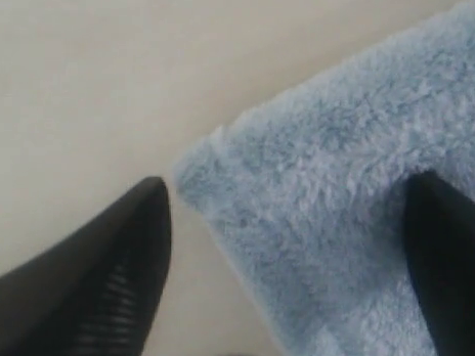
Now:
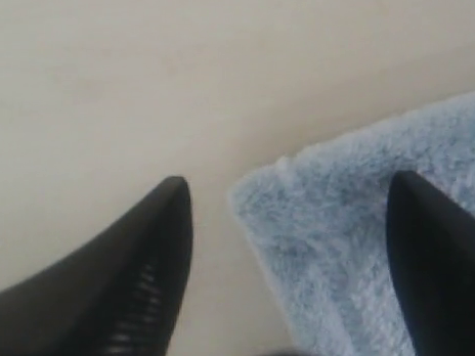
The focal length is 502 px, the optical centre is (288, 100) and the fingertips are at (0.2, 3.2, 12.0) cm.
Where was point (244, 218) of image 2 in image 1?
[183, 195]
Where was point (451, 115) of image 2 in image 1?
[386, 54]
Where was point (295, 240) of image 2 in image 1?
[241, 213]
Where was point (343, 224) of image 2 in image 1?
[289, 190]
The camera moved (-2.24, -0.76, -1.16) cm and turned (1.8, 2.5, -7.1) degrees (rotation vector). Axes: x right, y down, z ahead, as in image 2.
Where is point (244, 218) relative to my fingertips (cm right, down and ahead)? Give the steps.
Same point in image 1: (183, 195)
Lens distortion: small
Corrected for the turn = (183, 195) rotated by (-1.8, -2.5, 7.1) degrees = (147, 197)
Shift in x = 147 - 244 = -97 px
Pixels from centre = 147 - 288 = -141 px
Depth = (focal length · move right - pixels from centre · move ahead) / shift = (502 · (-2.24) - (-141) · (-1.16)) / (-97) = (-1124.48 - 163.56) / (-97) = -1288.04 / (-97) = 13.3 cm
Right of the camera = (x - centre x) · depth / focal length = (244 - 288) · 13.3 / 502 = -1.2 cm
Down from the camera = (y - centre y) · depth / focal length = (218 - 100) · 13.3 / 502 = 3.1 cm
From the fingertips = (right, down, depth) - fingertips = (-1.2, 3.1, 13.3) - (0.2, 3.2, 12.0) = (-1.4, -0.1, 1.3) cm
If I closed now, would that point be between the fingertips? maybe
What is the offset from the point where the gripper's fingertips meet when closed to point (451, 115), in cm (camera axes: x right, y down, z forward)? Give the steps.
Same point in image 1: (386, 54)
Lens distortion: small
Corrected for the turn = (386, 54) rotated by (-1.8, -2.5, 7.1) degrees = (367, 81)
Shift in x = 367 - 451 = -84 px
Pixels from centre = 367 - 288 = 79 px
Depth = (focal length · move right - pixels from centre · move ahead) / shift = (502 · (-2.24) - 79 · (-1.16)) / (-84) = (-1124.48 - (-91.64)) / (-84) = -1032.84 / (-84) = 12.3 cm
Right of the camera = (x - centre x) · depth / focal length = (451 - 288) · 12.3 / 502 = 4.0 cm
Down from the camera = (y - centre y) · depth / focal length = (115 - 100) · 12.3 / 502 = 0.4 cm
From the fingertips = (right, down, depth) - fingertips = (4.0, 0.4, 12.3) - (0.2, 3.2, 12.0) = (3.8, -2.8, 0.3) cm
If I closed now, would that point be between the fingertips? no
